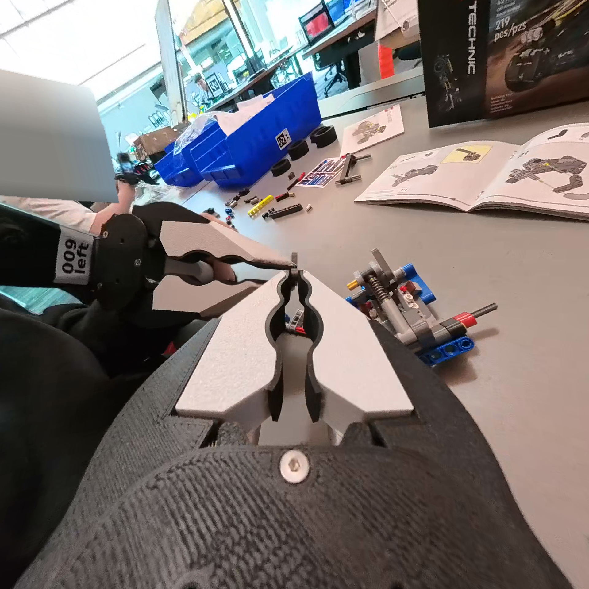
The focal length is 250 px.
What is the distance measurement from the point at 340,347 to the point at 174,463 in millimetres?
54

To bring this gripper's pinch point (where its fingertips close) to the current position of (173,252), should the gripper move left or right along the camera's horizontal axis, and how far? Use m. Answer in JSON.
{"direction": "left", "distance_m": 0.084}

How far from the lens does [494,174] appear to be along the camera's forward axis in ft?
0.772

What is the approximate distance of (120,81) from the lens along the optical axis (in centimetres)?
450.3

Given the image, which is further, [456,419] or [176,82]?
[176,82]

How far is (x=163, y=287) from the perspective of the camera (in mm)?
173

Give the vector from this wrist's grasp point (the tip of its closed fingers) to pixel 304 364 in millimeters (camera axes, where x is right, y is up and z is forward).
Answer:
(8, -70, 45)

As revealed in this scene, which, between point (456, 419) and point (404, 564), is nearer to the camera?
point (404, 564)

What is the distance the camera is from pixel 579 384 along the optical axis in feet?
0.396

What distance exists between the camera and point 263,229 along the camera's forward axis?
389 millimetres

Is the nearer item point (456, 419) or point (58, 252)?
point (456, 419)

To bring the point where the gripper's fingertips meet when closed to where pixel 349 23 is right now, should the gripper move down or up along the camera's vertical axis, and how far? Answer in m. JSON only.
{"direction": "up", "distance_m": 1.713}

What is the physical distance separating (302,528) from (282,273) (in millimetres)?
98

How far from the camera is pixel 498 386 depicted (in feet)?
0.440

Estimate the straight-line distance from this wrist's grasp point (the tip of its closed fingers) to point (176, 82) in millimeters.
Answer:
1455

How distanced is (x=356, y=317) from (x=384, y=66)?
3.569m

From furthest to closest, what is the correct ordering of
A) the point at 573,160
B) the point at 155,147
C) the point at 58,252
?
the point at 155,147
the point at 573,160
the point at 58,252

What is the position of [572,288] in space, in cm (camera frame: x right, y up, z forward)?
(16.6, 0.4, 14.8)

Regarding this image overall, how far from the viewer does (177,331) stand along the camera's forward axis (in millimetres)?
310

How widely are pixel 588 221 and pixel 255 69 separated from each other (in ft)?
13.935

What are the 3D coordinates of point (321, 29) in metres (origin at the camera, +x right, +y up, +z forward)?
(0.355, 3.496, 3.265)

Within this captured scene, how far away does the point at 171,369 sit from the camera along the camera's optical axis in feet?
0.244

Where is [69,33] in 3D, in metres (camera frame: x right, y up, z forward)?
(-3.645, 4.226, 3.998)

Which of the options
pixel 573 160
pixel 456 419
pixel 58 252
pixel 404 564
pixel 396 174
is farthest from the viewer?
pixel 396 174

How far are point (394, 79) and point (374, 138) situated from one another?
31.1 cm

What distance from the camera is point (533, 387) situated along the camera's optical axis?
0.127 metres

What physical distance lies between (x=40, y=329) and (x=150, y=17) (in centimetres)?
674.2
